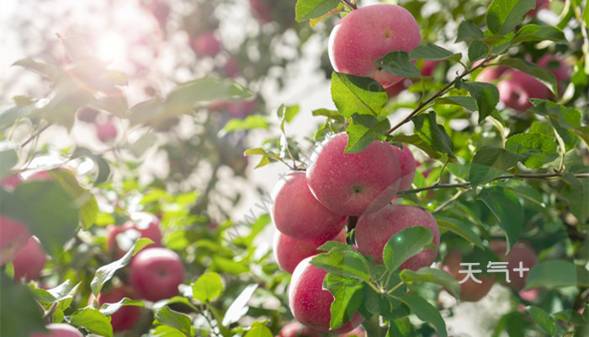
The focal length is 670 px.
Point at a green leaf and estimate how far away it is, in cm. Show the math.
Pixel: (505, 211)
Opposite edges: (491, 186), (518, 237)
Apparent span = √((518 − 491)² + (237 − 186)²) = 58 px
Actual span ≈ 5.2 cm
Distance from the camera = focal length × actual span / apparent span = 670 × 5.2 / 58 = 60.1 cm
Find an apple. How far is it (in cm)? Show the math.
Pixel: (354, 176)
Opposite edges: (307, 176), (400, 178)
Apparent span = √((400 − 307)² + (178 − 176)²) = 93 px
Actual span ≈ 8.5 cm
Distance from the camera = focal length × actual span / apparent span = 670 × 8.5 / 93 = 61.2 cm
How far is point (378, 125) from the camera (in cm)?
56.3
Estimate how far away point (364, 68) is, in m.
0.625
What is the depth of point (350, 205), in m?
0.624
